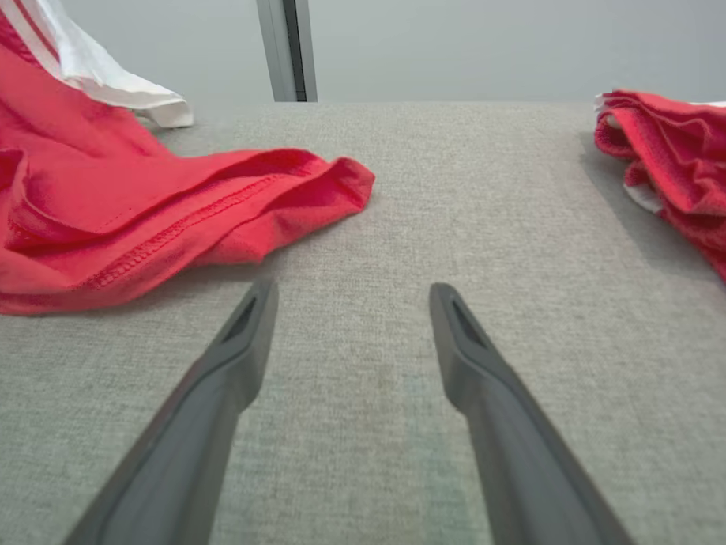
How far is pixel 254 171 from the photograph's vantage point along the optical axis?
0.19m

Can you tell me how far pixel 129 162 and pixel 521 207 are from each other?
0.645 feet

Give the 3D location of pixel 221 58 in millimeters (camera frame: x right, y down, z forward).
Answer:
(-212, -321, 575)

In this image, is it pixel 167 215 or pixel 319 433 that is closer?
pixel 319 433

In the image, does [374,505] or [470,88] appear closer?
[374,505]

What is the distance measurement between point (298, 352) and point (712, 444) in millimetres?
131

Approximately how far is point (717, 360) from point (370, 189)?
15.4 cm

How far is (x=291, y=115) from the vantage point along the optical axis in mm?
301

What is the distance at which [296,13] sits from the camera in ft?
1.80

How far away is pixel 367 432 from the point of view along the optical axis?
0.12 meters

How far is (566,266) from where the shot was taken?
0.537 ft

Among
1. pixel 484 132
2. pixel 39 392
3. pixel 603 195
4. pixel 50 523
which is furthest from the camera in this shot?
pixel 484 132

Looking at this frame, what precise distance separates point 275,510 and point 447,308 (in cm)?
7.1

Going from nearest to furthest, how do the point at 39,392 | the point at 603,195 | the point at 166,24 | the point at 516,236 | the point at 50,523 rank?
the point at 50,523 → the point at 39,392 → the point at 516,236 → the point at 603,195 → the point at 166,24

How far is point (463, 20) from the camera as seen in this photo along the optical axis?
1.731ft

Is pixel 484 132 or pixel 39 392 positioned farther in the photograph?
pixel 484 132

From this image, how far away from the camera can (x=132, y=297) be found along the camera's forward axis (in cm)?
14.6

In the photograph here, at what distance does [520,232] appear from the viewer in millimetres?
180

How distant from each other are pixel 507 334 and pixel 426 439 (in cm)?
4.9

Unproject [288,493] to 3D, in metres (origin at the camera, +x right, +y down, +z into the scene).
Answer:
(-0.020, 0.061, 0.106)

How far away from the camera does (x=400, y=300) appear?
15.1 centimetres

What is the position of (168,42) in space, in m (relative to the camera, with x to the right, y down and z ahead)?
(-0.287, -0.341, 0.561)

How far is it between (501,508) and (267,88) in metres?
0.65
